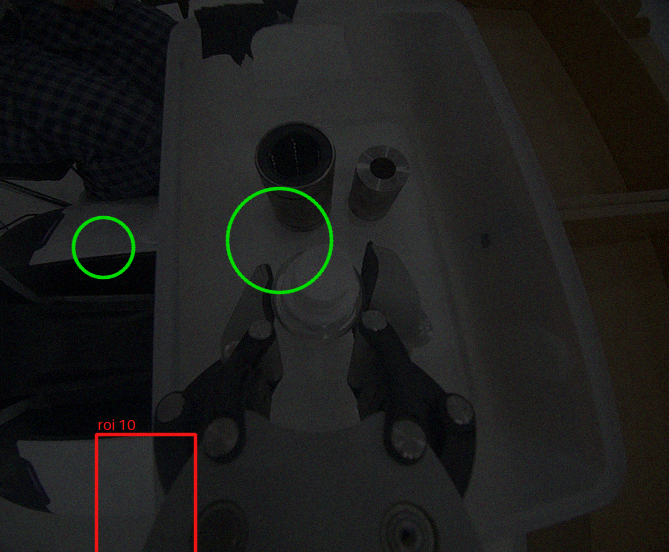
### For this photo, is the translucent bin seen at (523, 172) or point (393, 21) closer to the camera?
The translucent bin seen at (523, 172).

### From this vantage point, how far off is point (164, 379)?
Approx. 98 mm.

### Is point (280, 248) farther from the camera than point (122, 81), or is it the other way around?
Point (122, 81).

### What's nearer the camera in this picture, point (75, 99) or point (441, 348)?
Point (441, 348).

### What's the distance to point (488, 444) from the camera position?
Approx. 171 mm.

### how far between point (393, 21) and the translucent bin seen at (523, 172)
Approx. 138 mm.

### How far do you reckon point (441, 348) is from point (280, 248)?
Approx. 156 mm.

